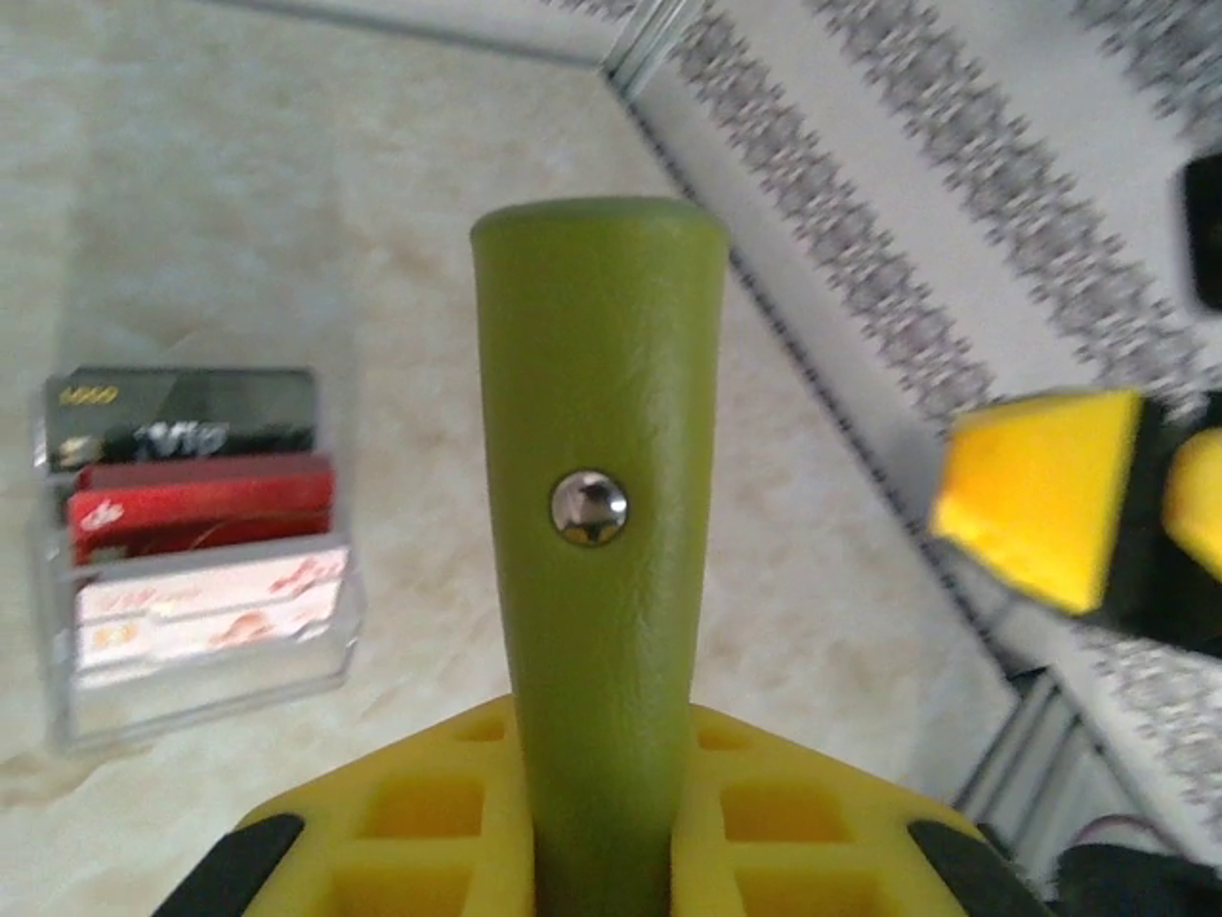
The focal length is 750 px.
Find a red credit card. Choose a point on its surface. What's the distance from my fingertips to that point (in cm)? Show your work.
Where the fingertips would meet: at (604, 739), depth ~ 9.4 cm
Red credit card: at (128, 511), depth ~ 26.2 cm
Forward = object depth - fingertip depth = 26.2 - 9.4 = 16.8 cm
Right of the fingertips ~ -16.6 cm
Down from the fingertips ~ -1.8 cm
Distance = sqrt(forward**2 + right**2 + down**2) = sqrt(16.8**2 + (-16.6)**2 + (-1.8)**2) = 23.7 cm
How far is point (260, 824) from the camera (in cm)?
6.4
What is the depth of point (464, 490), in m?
0.417
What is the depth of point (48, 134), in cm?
38.1
